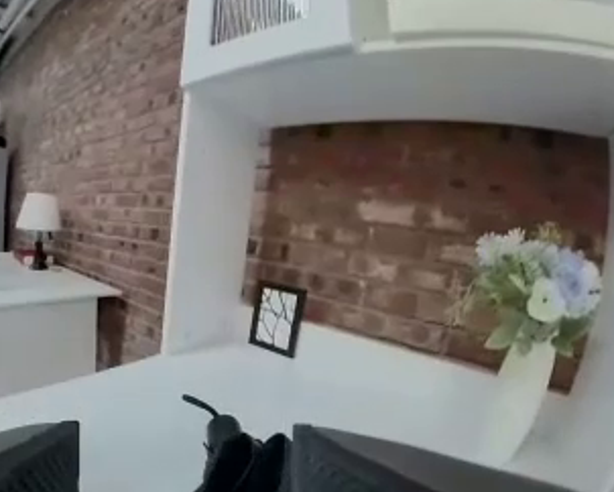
Where along the depth axis is the white desk at pixel (23, 305), counting from the camera? Report lengths in millimetres. Roughly is fine. Tell me briefly.
The depth is 633 mm.
Where along the depth axis is point (234, 204), counting from the camera? Report lengths in millimetres. Roughly is fine. Tell me briefly.
The depth is 669 mm.
Where along the depth axis is point (49, 110), counting from the camera? Report lengths in millimetres. Roughly is fine. Tell me briefly.
The depth is 1311 mm.
Where along the depth axis is point (177, 458), counting from the camera? Report lengths in millimetres. Roughly is fine. Tell me briefly.
The depth is 281 mm.
Where along the depth axis is point (417, 163), counting from the camera? Report lengths in millimetres. Roughly is fine. Tell me briefly.
The depth is 665 mm.
